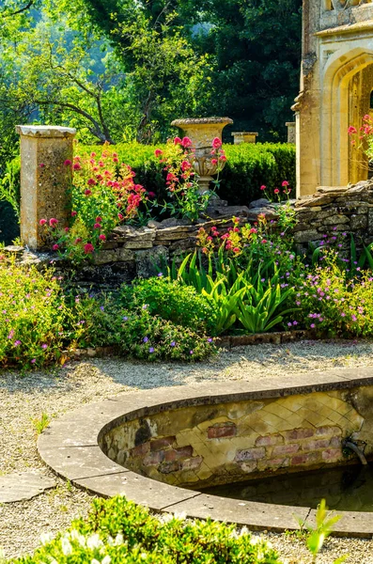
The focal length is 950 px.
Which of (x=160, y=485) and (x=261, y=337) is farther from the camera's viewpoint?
(x=261, y=337)

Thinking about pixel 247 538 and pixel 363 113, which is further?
pixel 363 113

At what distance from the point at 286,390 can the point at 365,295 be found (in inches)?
92.8

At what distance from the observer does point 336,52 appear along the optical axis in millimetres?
12820

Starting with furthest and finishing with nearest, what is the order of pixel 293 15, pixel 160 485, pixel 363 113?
1. pixel 293 15
2. pixel 363 113
3. pixel 160 485

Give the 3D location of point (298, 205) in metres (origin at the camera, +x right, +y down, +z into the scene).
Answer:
(1.04, -0.71, 8.81)

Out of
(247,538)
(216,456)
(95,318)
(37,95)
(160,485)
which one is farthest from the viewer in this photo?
(37,95)

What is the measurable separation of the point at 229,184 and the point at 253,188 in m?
0.51

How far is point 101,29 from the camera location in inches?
985

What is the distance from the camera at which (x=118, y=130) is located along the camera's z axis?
22781mm

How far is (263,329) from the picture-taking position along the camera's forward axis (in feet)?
24.7

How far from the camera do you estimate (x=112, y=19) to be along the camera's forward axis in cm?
2433

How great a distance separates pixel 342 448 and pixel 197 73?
1877cm

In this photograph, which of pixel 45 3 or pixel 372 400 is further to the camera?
pixel 45 3

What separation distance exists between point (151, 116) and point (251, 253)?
603 inches

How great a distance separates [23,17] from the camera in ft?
88.5

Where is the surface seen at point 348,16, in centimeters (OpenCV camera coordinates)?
(213, -351, 1251)

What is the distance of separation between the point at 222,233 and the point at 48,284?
187 cm

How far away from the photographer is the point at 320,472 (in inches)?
233

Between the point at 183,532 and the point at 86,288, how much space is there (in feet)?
16.1

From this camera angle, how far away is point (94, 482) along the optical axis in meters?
4.05

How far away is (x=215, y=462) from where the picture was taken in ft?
18.3

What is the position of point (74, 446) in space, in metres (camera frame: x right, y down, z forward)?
(-0.54, 0.79, 4.56)
